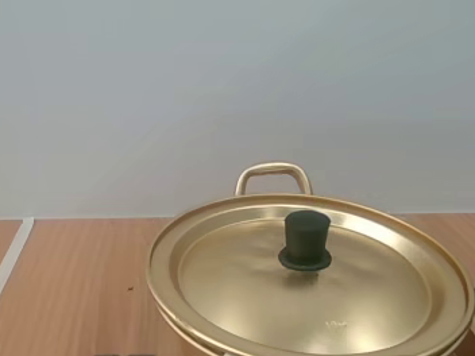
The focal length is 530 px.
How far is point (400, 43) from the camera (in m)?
0.42
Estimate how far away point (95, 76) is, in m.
0.43
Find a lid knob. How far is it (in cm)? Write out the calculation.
Position in the image: (304, 252)
Opposite edges: (304, 211), (304, 270)
Size in the image = 270 - 211 = 59 px
Real size ≈ 3.2 cm
Distance from the camera = focal length · real size / size in the image = 530 · 3.2 / 59 = 28.7 cm
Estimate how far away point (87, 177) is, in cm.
48.1
